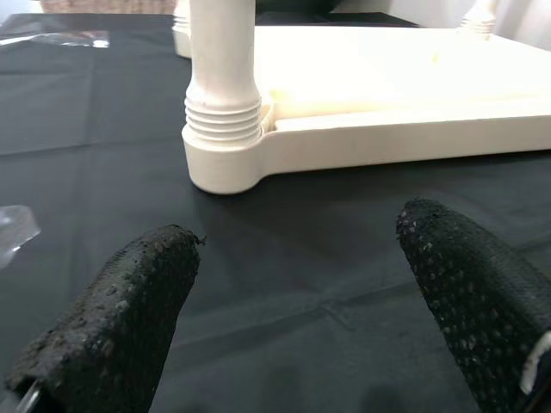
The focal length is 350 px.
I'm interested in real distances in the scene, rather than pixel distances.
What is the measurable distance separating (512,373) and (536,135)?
31.6 cm

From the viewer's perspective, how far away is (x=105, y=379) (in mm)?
59

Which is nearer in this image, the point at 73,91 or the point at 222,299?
the point at 222,299

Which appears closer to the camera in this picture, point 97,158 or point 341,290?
point 341,290

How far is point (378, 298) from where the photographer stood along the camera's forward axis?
186 mm

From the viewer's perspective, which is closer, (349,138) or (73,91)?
(349,138)

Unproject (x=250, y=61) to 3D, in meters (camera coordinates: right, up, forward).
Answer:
(-0.014, 0.084, 0.207)

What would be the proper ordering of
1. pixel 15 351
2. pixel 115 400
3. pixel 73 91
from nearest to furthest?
pixel 115 400, pixel 15 351, pixel 73 91

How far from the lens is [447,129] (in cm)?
27.4

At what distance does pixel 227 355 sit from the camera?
0.16 meters

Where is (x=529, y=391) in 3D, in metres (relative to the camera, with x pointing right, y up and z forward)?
(0.043, -0.032, 0.059)

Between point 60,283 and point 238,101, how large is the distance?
0.14 meters

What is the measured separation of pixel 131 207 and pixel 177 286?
0.530ft

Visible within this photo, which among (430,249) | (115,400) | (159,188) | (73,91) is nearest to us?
(115,400)

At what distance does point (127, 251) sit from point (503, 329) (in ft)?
0.25

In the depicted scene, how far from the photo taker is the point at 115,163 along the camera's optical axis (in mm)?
270

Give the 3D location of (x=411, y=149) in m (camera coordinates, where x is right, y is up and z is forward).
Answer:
(0.107, 0.044, 0.278)

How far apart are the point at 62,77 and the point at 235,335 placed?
0.39m

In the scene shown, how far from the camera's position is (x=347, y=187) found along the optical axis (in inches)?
10.23

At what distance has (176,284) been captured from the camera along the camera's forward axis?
0.08m

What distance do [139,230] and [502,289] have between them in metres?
0.19

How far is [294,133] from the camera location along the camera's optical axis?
0.800 ft

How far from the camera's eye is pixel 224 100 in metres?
0.21
